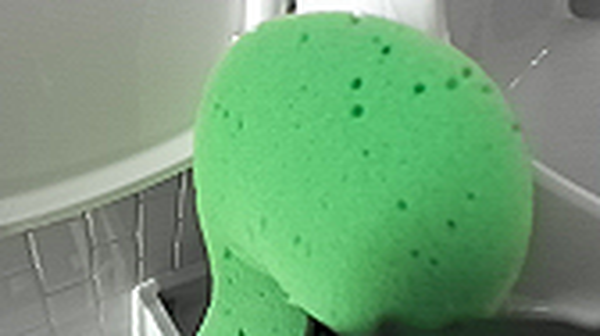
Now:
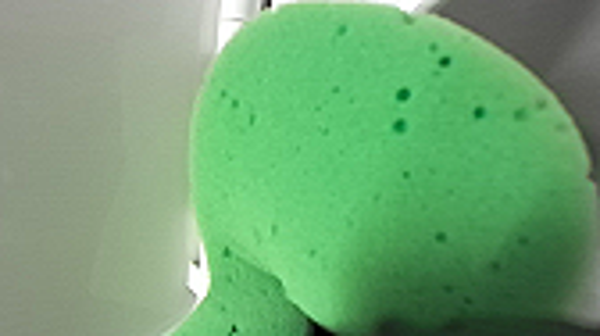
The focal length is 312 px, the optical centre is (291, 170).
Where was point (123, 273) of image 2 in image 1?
[146, 51]
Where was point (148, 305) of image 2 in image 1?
[177, 102]
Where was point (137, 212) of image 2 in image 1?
out of view
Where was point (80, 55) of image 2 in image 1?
out of view
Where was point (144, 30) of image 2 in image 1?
out of view
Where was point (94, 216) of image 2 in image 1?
out of view
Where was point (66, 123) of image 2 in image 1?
out of view
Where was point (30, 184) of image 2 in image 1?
out of view
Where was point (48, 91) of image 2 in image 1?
out of view
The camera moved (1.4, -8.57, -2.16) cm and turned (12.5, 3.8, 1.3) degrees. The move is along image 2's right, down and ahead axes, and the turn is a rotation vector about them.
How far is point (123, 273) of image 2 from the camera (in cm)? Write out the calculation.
Match in image 1: (146, 51)
Lens distortion: small
With the camera's turn undone = (146, 51) rotated by (-12.5, -3.8, -1.3) degrees = (127, 125)
Shift in y = 125 - 273 = -148 px
Pixels from centre = 125 - 170 = -45 px
Depth = (focal length · move down - pixels from centre · move ahead) / shift = (312 · (-8.57) - (-45) · (-2.16)) / (-148) = (-2673.84 - 97.2) / (-148) = -2771.04 / (-148) = 18.7 cm
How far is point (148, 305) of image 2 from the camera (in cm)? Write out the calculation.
Match in image 1: (177, 102)
Lens distortion: small
With the camera's turn undone = (177, 102) rotated by (-12.5, -3.8, -1.3) degrees = (155, 173)
Shift in y = 173 - 305 = -132 px
Pixels from centre = 173 - 170 = 3 px
Depth = (focal length · move down - pixels from centre · move ahead) / shift = (312 · (-8.57) - 3 · (-2.16)) / (-132) = (-2673.84 - (-6.48)) / (-132) = -2667.36 / (-132) = 20.2 cm
